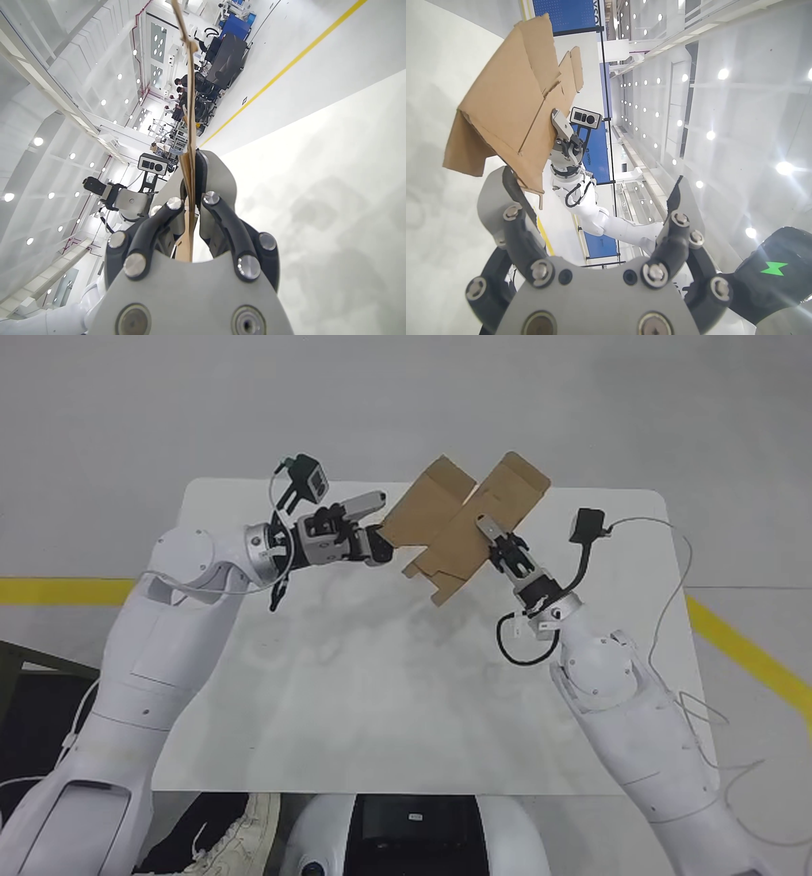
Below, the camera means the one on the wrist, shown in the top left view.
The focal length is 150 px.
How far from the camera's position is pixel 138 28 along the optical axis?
5525mm

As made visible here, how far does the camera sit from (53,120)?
441.1 centimetres

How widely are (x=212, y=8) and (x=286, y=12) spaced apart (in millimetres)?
2645

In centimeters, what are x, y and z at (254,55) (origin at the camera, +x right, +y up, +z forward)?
(121.2, 223.6, 307.1)

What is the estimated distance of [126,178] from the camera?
7491 millimetres

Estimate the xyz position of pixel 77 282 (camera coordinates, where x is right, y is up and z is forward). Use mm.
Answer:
(-4536, -4616, 5169)

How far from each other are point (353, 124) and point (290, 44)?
2383 mm

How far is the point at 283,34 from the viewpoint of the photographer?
2.138 meters

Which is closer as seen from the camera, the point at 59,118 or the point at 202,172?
the point at 202,172

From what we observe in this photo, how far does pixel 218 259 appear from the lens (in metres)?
0.061

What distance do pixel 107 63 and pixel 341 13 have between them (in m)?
6.364

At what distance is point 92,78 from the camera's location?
4.514 m

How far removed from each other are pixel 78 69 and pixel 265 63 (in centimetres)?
490.0

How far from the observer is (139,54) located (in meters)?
6.527

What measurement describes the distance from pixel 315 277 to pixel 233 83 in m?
4.125

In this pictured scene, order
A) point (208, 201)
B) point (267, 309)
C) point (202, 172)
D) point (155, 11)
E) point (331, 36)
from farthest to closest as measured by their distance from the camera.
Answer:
point (155, 11)
point (331, 36)
point (202, 172)
point (208, 201)
point (267, 309)

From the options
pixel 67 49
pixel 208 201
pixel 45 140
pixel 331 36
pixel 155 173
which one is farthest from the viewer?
pixel 45 140

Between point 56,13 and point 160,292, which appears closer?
point 160,292

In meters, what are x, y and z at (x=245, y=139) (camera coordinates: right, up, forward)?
(0.620, 0.272, 1.955)

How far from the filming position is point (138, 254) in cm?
5.8

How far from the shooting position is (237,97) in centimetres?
297.9

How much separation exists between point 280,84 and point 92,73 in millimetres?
5461

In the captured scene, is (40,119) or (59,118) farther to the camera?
(59,118)
